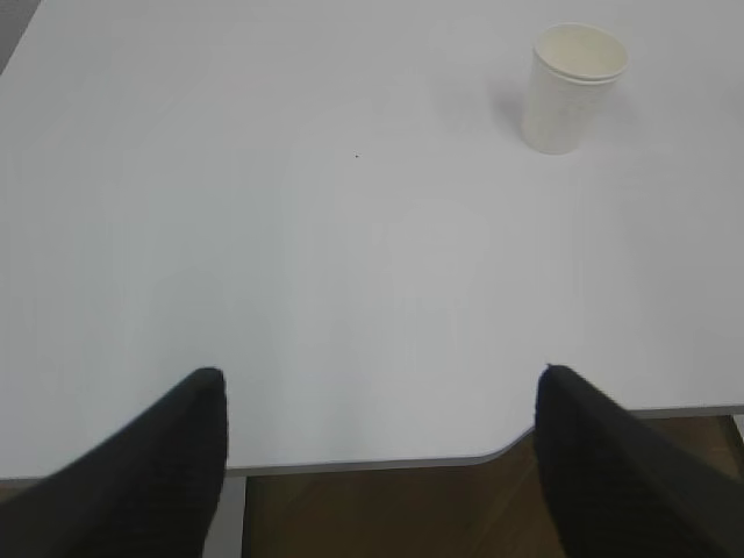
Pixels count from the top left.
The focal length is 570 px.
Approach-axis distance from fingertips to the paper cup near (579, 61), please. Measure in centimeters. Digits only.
40.2
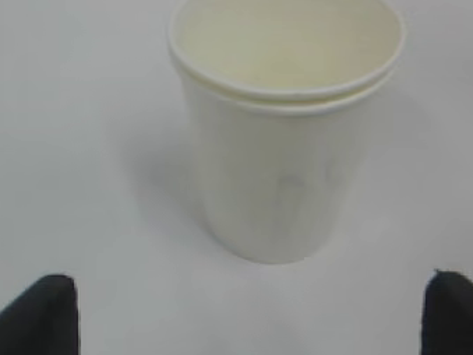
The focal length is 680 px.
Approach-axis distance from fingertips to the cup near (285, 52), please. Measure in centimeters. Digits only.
13.2
